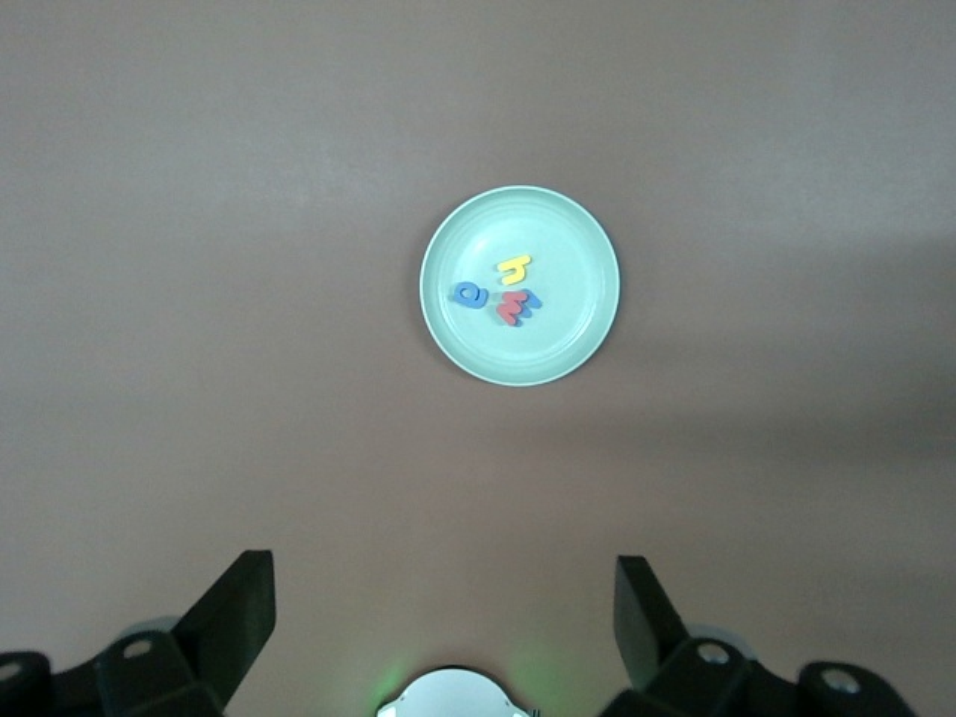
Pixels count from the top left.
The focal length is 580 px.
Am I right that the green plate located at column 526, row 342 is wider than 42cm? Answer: no
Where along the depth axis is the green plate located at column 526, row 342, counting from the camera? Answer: 61.1cm
